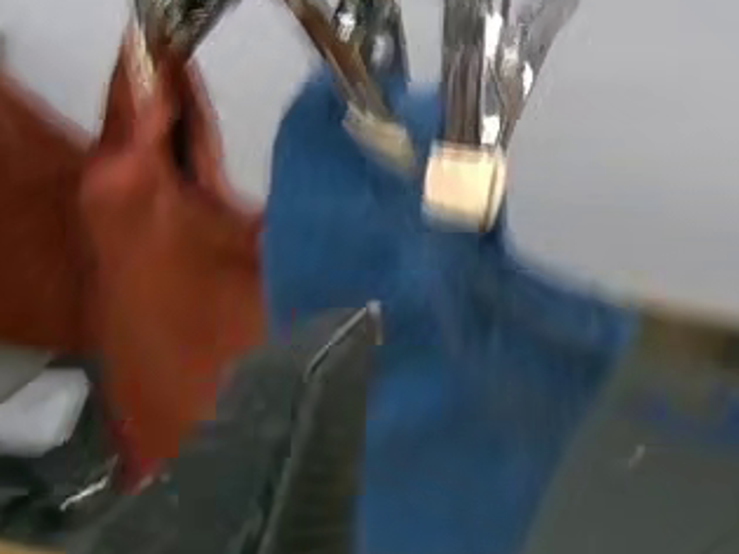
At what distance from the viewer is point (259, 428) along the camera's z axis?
0.246 feet

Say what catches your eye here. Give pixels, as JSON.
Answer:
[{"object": "outermost clip", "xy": [496, 45]}, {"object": "blue sock", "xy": [432, 365]}]

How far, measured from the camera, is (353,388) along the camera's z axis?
0.09 meters

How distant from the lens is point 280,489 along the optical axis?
6.9 centimetres

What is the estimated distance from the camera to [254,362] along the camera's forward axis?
8.7cm

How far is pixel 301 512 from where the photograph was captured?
2.80 inches

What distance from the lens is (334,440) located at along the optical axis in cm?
8.1

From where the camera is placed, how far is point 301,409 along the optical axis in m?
0.08
